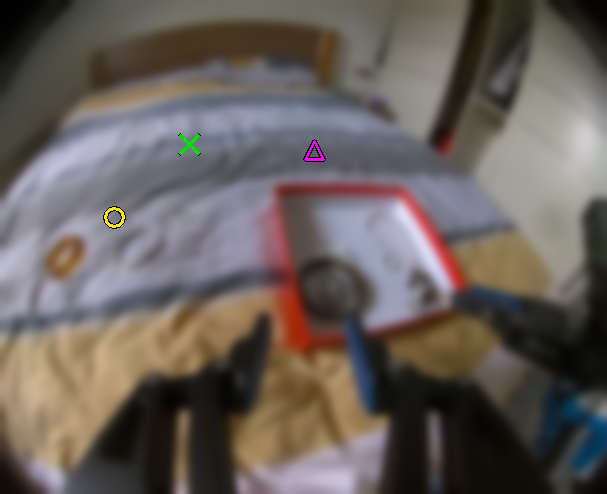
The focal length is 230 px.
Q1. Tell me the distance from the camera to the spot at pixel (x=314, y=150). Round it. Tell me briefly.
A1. Somewhere near 19 inches.

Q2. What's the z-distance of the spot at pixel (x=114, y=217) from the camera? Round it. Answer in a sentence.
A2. The camera is 10 inches from the spot at pixel (x=114, y=217).

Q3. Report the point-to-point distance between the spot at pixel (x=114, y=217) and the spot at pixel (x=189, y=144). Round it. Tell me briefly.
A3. Just about 11 inches.

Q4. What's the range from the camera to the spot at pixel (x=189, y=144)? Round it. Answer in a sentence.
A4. It's roughly 17 inches from the lens.

